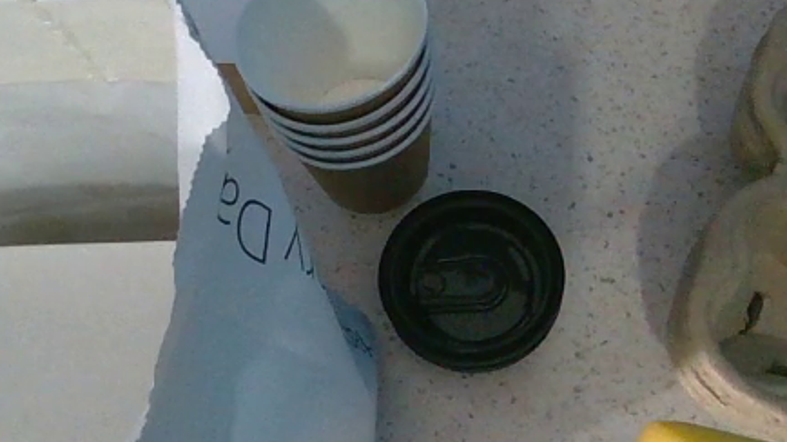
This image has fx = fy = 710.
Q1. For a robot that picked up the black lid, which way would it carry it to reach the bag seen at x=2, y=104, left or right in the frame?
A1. Left

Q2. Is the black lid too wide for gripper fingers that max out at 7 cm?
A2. Yes

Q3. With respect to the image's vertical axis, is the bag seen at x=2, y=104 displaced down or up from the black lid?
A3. Up

